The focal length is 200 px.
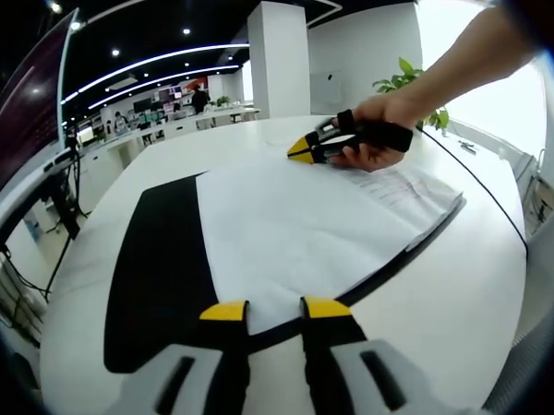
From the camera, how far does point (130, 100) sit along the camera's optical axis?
4.422 m

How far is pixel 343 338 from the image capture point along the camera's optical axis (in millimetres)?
64

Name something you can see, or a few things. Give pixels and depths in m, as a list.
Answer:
- blank page (301, 230): 0.180 m

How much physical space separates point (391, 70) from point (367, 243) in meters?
2.939

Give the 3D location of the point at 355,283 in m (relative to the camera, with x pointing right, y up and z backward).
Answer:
(0.057, -0.055, -0.125)

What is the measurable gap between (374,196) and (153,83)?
7.289 meters

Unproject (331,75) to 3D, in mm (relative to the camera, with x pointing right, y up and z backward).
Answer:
(951, 2333, -2745)

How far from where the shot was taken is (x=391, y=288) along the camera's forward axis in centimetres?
12.1

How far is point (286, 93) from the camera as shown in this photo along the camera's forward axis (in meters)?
2.549

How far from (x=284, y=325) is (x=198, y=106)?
14.907 feet

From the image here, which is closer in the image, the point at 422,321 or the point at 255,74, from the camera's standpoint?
the point at 422,321

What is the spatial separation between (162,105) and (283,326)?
5.396m

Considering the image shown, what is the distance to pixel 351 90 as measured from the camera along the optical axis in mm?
2548

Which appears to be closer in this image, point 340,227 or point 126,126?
point 340,227

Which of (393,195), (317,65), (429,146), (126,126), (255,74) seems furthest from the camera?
(126,126)

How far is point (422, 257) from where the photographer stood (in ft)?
0.457

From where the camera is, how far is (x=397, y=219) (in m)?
0.174

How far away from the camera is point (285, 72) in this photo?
7.780 feet
